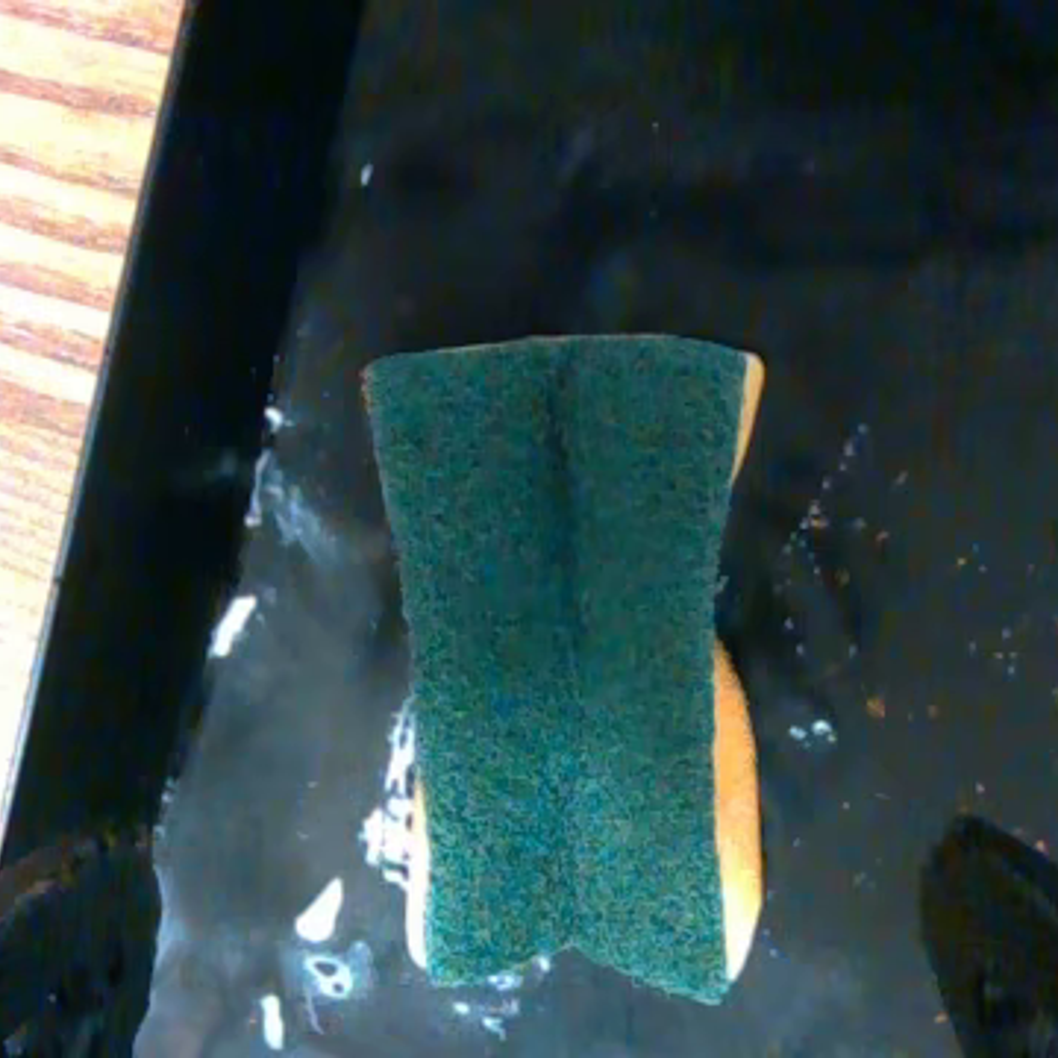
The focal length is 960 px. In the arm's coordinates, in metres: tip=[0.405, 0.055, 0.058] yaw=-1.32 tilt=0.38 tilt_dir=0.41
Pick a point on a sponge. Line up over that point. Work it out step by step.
Sponge: at (562, 442)
Spot straight below the gripper: (557, 698)
Offset right in the image ≈ 0.001 m
Offset up in the image ≈ 0.043 m
Image right, in the arm's axes = (cos(yaw), sin(yaw)) = (cos(-1.32), sin(-1.32)) = (0.248, -0.969)
Image up, in the arm's axes = (-sin(yaw), cos(yaw)) = (0.969, 0.248)
Move = offset right × image right + offset up × image up = 0.001 × (0.248, -0.969) + 0.043 × (0.969, 0.248) = (0.042, 0.010) m
Goal = tip + move = (0.405, 0.055) + (0.042, 0.010) = (0.447, 0.065) m
Length of the move = √(0.042² + 0.010²) = 0.043 m
Lined up already (within 0.02 m)? 0.043 ≥ 0.02, so no
